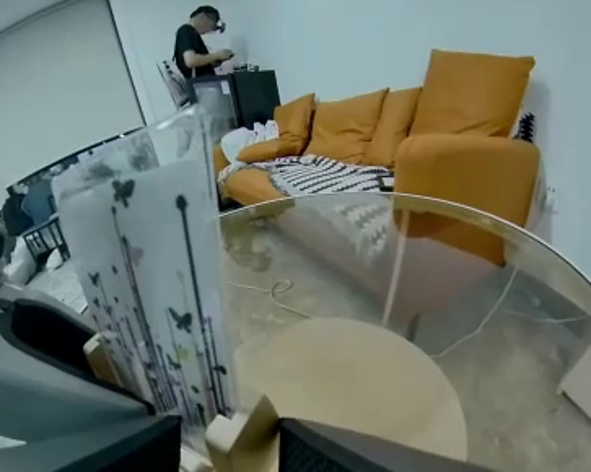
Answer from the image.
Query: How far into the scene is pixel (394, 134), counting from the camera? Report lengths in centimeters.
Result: approx. 94.1 cm
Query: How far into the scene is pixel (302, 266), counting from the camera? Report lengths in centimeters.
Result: approx. 52.6 cm
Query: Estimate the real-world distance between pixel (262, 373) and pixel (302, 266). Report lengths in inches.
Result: approx. 9.2 in
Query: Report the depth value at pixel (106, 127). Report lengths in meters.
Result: approx. 2.037 m
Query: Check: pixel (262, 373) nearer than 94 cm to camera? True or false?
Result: true
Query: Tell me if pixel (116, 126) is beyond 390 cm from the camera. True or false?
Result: false
